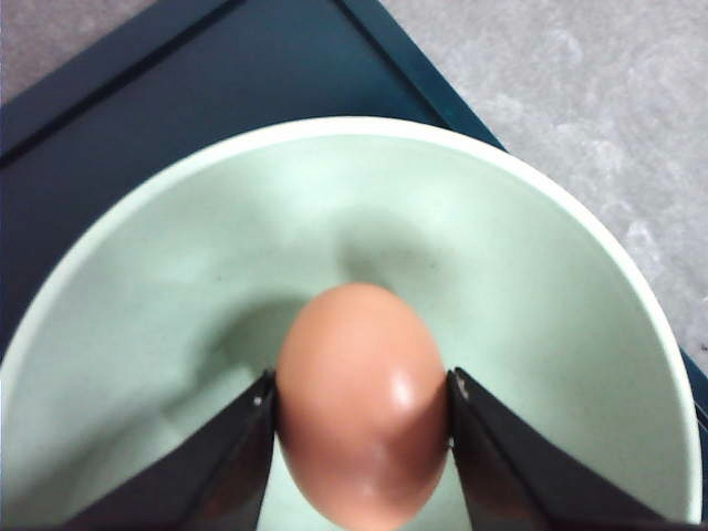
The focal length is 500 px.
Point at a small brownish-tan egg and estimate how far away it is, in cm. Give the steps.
Location: (362, 397)
Edge pixels: (279, 410), (446, 403)
Apparent span = √((446 - 279)² + (410 - 403)²) = 167 px
Actual span ≈ 3.8 cm
Distance = focal length × actual span / apparent span = 500 × 3.8 / 167 = 11.4 cm
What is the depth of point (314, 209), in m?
0.125
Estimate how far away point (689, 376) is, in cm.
16.7
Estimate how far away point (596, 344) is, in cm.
11.8
